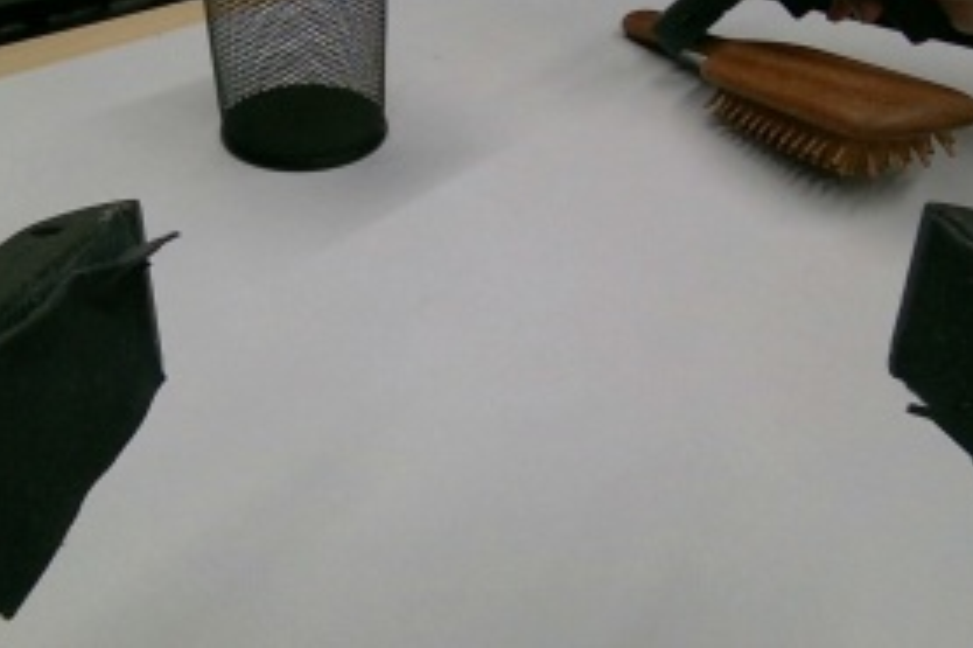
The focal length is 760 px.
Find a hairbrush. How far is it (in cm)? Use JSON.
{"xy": [831, 99], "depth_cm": 36.6}
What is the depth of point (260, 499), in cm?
21.3
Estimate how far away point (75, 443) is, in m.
0.077
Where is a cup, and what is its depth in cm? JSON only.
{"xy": [295, 33], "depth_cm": 32.1}
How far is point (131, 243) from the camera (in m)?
0.090
